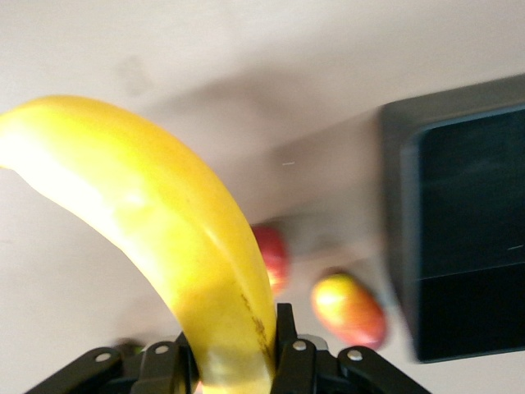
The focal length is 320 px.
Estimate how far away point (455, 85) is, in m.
0.277
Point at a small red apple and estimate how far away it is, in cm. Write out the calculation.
Position in the image: (349, 311)
Edges: (319, 280), (381, 343)
Size in pixels = sqrt((381 - 319)^2 + (343 - 280)^2) = 88 px
Physical size ≈ 9.8 cm
Distance from the camera = focal length * physical size / size in pixels = 320 * 9.8 / 88 = 35.6 cm
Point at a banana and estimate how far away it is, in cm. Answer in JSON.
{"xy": [95, 158], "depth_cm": 9.3}
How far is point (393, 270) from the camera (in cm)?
34.8
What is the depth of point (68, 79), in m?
0.274
